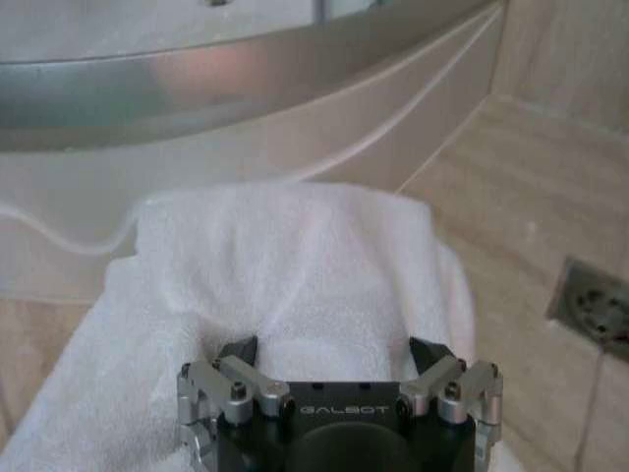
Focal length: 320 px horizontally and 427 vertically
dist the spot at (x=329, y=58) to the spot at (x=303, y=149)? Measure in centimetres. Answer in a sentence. From the spot at (x=329, y=58) to the spot at (x=303, y=149) it is 7.8 cm.
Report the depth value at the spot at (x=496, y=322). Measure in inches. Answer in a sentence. From where the picture was taken, the spot at (x=496, y=322) is about 14.0 in away.
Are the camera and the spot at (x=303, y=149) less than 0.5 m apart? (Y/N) Y
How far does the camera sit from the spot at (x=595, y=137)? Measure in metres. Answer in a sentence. The camera is separated from the spot at (x=595, y=137) by 0.534 m.
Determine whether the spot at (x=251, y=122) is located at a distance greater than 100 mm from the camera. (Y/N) Y
